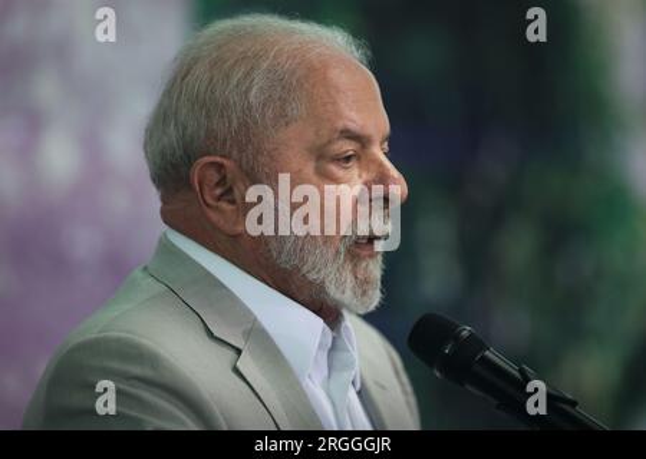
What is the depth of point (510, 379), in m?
1.947
